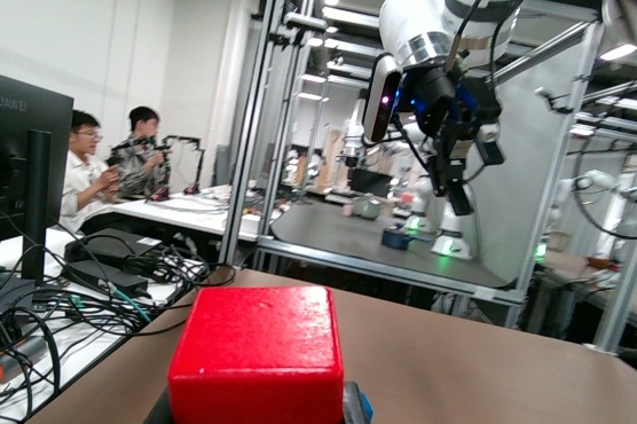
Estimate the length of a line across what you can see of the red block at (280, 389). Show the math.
True span ≈ 4.7 cm
Opposite edges: (170, 391), (341, 388)
Span in the image = √((341 - 170)² + (391 - 388)²) = 171 px
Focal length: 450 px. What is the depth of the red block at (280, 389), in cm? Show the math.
Distance from the camera = focal length × true span / span in the image = 450 × 4.7 / 171 = 12.4 cm
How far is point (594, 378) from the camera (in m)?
1.07
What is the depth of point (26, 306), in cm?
73.2
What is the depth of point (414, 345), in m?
1.05
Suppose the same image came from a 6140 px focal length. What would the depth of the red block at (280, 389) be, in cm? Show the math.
Distance from the camera = focal length × true span / span in the image = 6140 × 4.7 / 171 = 168.8 cm
